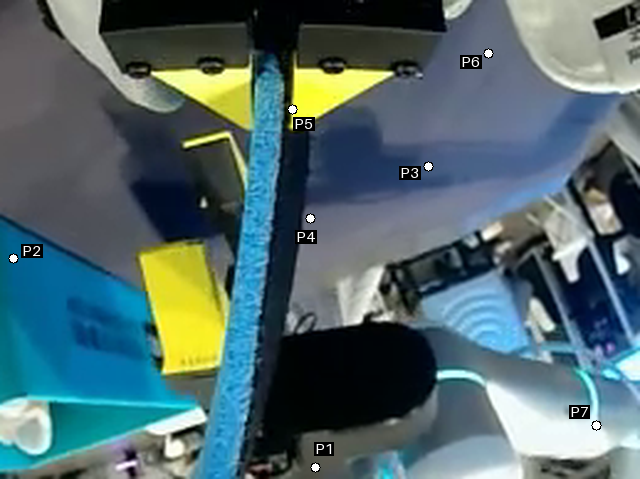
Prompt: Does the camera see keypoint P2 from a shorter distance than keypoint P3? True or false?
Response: true

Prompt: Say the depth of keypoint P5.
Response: 104 millimeters

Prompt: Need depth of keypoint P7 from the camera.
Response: 471 millimeters

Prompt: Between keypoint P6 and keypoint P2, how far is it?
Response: 401 millimeters

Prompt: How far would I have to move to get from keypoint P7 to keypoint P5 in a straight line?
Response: 521 millimeters

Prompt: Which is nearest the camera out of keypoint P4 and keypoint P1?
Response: keypoint P1

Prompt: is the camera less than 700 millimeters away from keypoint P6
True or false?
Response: true

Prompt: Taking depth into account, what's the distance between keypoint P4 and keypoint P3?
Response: 144 millimeters

